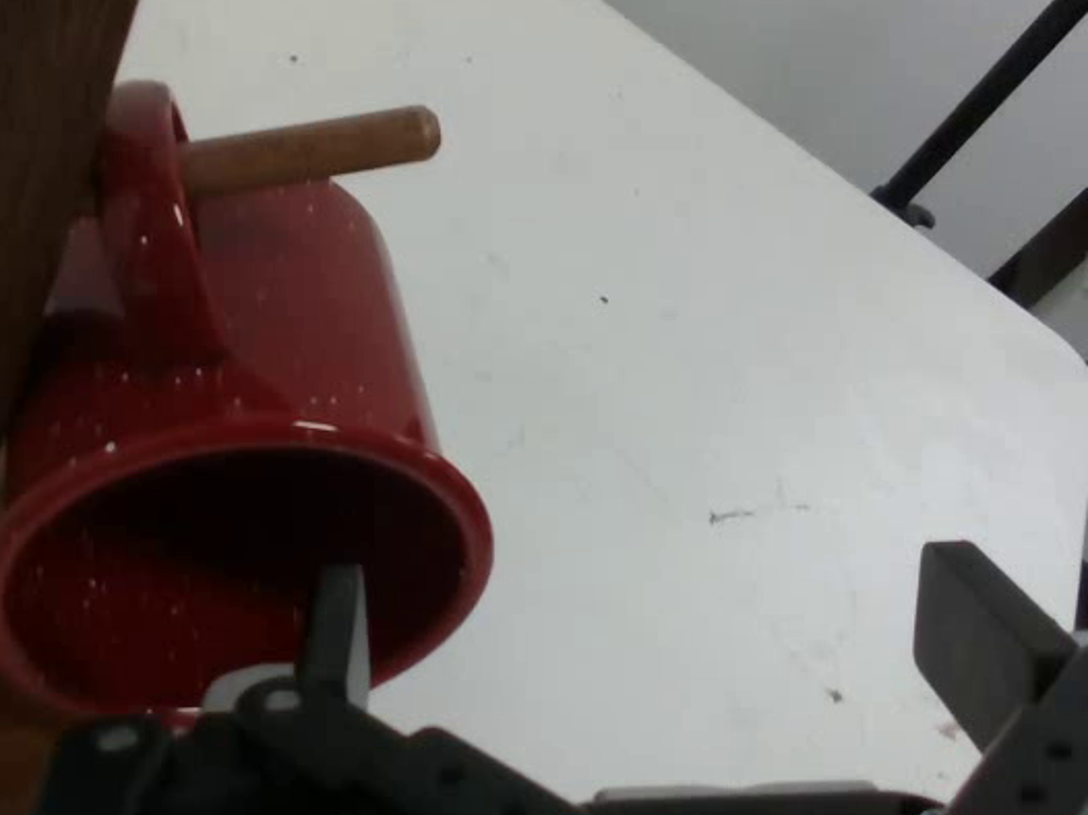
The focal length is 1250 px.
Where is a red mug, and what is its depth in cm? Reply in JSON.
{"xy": [222, 437], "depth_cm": 21.0}
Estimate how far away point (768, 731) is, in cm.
38.2
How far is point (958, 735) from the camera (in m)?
0.41
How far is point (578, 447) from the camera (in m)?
0.43
